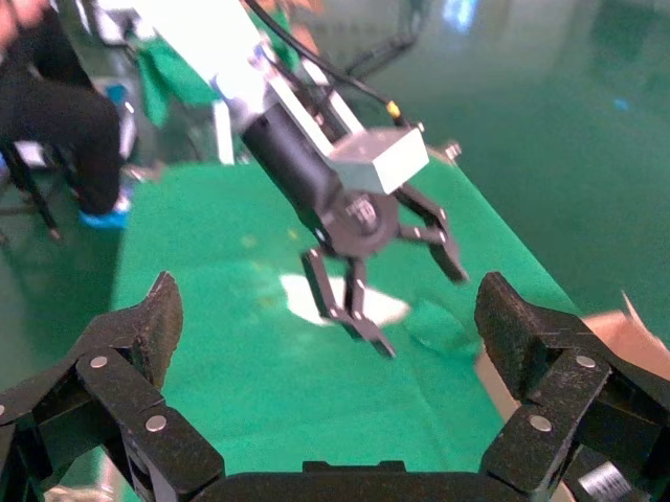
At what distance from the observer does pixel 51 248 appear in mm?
1544

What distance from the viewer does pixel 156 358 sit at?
4.52 inches

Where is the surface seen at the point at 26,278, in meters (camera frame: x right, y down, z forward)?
(-1.034, 0.093, 1.440)

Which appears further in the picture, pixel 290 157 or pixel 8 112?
pixel 8 112

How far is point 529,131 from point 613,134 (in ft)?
1.380

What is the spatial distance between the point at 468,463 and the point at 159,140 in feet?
7.060

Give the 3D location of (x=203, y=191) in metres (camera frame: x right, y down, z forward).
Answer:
(-0.220, -0.098, 0.746)

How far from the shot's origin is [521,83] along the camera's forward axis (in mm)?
2852

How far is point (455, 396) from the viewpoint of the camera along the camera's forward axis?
0.508 metres

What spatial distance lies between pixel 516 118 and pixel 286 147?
2.458 metres

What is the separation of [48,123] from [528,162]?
1.939 m

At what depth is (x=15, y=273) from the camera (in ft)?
4.771

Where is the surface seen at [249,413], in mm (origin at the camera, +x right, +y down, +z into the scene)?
(-89, 168, 463)

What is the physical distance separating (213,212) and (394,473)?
2.213 feet

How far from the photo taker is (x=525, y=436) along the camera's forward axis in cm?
7.9

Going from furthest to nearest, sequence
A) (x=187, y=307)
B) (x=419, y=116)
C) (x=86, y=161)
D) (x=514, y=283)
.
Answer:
(x=419, y=116) > (x=86, y=161) > (x=514, y=283) > (x=187, y=307)

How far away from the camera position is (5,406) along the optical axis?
0.268 ft

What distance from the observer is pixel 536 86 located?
9.273 ft

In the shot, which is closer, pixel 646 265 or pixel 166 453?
pixel 166 453

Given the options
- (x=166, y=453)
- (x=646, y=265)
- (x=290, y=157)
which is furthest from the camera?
(x=646, y=265)

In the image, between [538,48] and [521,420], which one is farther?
[538,48]

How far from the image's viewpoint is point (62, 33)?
1448 mm

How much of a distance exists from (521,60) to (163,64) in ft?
8.426
